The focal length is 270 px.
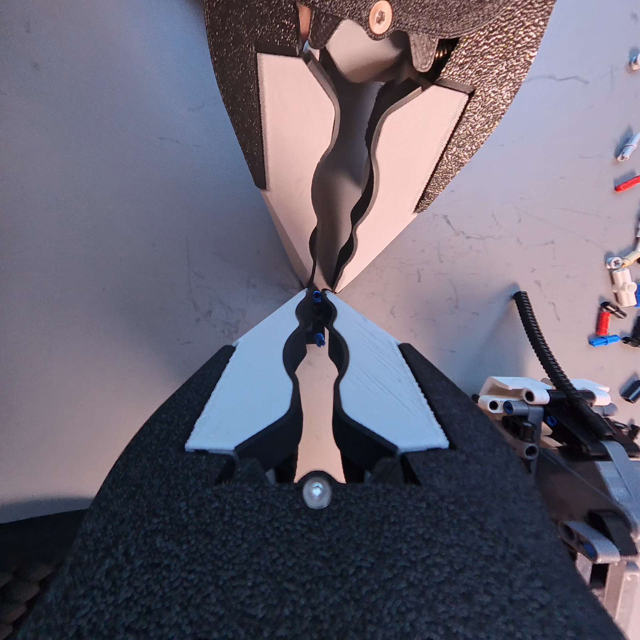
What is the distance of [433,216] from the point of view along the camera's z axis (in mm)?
166

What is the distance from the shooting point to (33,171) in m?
0.15

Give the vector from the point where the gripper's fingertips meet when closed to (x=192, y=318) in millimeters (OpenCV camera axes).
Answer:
(-77, 14, 10)

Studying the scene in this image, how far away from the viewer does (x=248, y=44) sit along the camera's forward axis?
77 millimetres

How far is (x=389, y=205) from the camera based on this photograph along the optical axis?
11.2cm

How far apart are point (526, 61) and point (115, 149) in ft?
0.62

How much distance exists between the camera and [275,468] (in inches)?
6.97

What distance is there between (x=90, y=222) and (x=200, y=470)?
0.17 metres

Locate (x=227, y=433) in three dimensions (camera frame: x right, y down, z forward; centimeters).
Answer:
(-2.3, 2.8, 6.6)

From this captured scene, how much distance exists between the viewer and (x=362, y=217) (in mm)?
116

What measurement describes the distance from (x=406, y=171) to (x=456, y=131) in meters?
0.02

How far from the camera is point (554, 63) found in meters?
0.16

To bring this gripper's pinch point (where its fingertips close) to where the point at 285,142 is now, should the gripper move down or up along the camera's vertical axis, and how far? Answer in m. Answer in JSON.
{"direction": "up", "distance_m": 0.049}

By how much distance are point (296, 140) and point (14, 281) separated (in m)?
0.18

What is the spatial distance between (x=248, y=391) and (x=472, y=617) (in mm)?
62

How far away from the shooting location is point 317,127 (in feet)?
0.30

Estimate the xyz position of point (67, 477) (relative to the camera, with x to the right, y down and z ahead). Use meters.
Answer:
(-0.159, 0.099, 0.168)

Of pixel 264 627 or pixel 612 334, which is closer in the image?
pixel 264 627

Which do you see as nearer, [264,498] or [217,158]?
[264,498]

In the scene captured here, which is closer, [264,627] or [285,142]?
[264,627]

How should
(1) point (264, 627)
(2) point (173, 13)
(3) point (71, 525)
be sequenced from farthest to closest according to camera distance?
(3) point (71, 525) > (2) point (173, 13) > (1) point (264, 627)

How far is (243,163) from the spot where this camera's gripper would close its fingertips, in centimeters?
8.8

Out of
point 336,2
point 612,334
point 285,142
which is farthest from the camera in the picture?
point 612,334

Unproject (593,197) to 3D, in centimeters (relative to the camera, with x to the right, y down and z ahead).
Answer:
(17.4, -7.8, 17.1)

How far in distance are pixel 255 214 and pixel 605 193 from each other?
22.1 centimetres

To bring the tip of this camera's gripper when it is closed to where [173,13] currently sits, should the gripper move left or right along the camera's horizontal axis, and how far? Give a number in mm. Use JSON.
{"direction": "left", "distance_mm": 78}

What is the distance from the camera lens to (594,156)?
0.551ft
